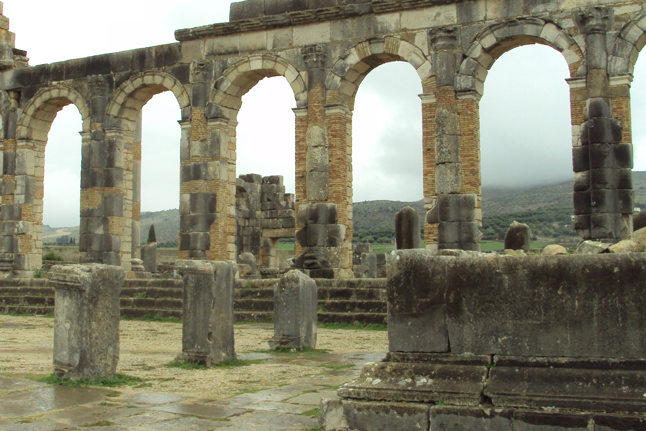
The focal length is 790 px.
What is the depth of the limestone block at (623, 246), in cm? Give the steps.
Endpoints: (607, 247), (636, 246)
True span ≈ 18.4 cm
Span in the image = sqrt((636 - 607)^2 + (247 - 246)^2) = 29 px
Depth = focal length * true span / span in the image = 790 * 18.4 / 29 = 501.2 cm
